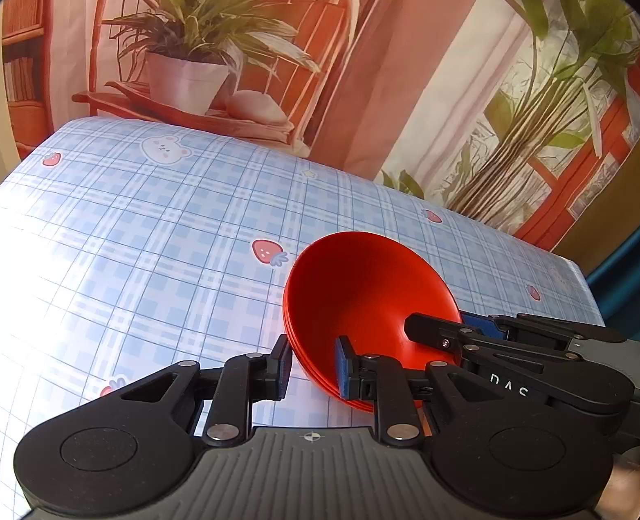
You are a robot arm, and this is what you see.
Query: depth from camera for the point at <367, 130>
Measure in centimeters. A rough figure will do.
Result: 39 centimeters.
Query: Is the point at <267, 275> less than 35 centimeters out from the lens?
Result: Yes.
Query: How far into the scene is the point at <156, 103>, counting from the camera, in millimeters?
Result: 366 millimeters.
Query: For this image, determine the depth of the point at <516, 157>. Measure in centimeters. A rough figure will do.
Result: 37 centimeters.
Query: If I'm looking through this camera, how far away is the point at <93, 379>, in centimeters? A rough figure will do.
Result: 13 centimeters.
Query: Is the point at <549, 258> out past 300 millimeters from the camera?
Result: Yes.
